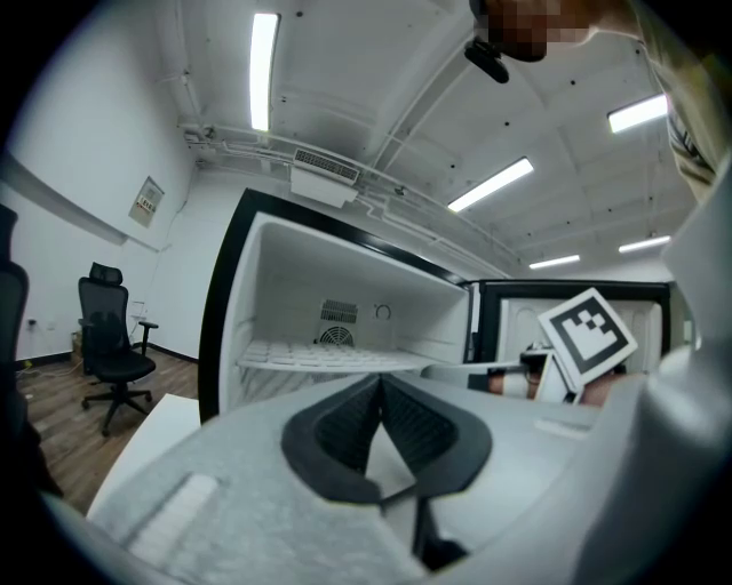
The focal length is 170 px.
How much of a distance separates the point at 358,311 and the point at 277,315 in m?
0.188

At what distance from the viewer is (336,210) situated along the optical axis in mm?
2856

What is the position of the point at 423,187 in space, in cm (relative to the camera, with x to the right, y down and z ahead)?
(100.6, -196.3, 291.9)

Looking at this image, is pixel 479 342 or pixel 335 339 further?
pixel 335 339

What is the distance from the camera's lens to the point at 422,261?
0.880 ft

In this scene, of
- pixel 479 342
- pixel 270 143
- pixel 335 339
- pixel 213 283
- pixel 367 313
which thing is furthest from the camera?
pixel 270 143

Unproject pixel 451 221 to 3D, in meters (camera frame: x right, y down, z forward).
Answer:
(1.693, -1.477, 3.300)

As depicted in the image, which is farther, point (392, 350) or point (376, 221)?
point (376, 221)

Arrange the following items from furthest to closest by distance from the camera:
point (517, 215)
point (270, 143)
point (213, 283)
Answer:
1. point (517, 215)
2. point (270, 143)
3. point (213, 283)

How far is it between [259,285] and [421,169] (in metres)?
3.244

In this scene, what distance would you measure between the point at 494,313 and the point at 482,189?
7.853ft

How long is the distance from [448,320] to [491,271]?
4.774 m

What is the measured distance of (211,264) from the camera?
204.7 centimetres

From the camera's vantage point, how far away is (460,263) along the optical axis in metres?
3.924

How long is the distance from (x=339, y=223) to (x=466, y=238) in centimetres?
425.5

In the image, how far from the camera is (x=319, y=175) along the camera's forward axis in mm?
2122

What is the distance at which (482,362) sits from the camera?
271 mm

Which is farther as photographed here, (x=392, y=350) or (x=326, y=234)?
(x=392, y=350)

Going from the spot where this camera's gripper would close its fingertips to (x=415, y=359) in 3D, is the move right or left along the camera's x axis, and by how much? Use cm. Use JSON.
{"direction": "right", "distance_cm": 8.9}

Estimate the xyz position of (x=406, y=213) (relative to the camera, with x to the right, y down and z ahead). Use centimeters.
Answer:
(66.7, -145.5, 301.7)

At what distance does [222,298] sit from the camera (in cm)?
12.6

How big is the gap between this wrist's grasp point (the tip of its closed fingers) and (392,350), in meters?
0.354

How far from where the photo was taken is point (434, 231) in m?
3.248

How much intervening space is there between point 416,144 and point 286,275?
2870mm

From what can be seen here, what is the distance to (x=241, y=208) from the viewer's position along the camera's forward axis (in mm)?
138

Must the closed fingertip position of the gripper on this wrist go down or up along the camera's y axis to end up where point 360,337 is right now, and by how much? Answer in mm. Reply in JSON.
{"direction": "down", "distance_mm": 63}

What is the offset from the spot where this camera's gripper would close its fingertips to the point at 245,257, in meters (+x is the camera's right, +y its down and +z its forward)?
(-0.124, -0.084, 0.028)
